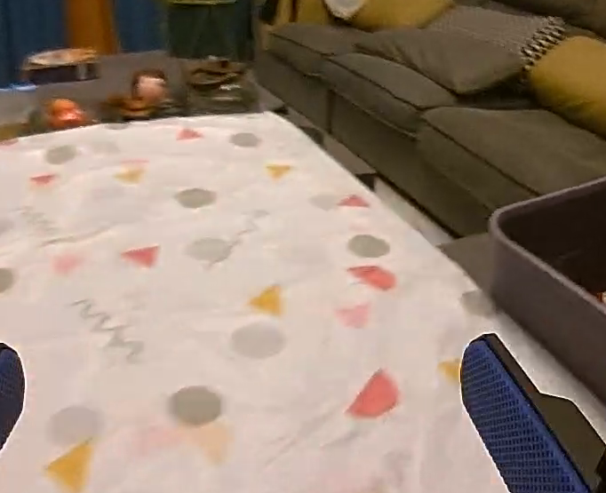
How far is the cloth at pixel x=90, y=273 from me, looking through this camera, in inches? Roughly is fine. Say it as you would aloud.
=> fourteen inches
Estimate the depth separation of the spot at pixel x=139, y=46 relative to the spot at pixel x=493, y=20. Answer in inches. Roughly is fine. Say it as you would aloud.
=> forty-two inches
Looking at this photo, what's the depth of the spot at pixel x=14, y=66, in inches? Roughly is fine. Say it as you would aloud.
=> one hundred seven inches
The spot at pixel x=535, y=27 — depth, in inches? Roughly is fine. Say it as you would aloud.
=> seventy inches
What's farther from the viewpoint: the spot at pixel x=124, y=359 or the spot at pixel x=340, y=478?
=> the spot at pixel x=124, y=359
